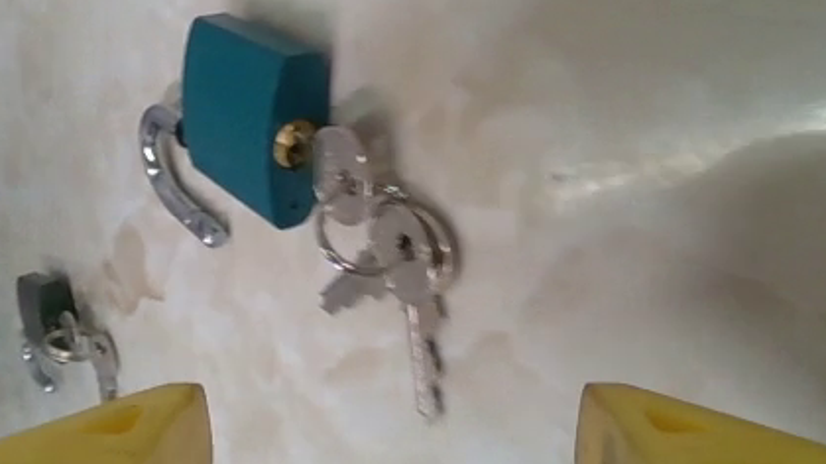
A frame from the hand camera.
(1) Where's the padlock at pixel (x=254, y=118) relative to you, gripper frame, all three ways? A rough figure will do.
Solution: 1 in to the left, 0 in up and 3 in forward
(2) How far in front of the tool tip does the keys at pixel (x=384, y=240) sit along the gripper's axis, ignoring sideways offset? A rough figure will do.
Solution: roughly 2 in
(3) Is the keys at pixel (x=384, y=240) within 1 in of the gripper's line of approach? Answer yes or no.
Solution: yes
